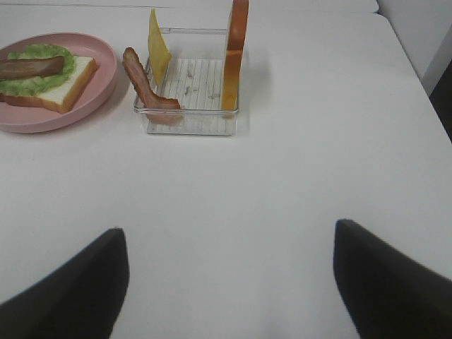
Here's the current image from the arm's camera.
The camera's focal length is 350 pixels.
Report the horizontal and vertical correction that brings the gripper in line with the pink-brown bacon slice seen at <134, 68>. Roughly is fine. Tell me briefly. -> 106 millimetres to the left and 17 millimetres up.
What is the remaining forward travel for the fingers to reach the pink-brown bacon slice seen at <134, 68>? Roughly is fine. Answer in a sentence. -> That'd be 350 millimetres.
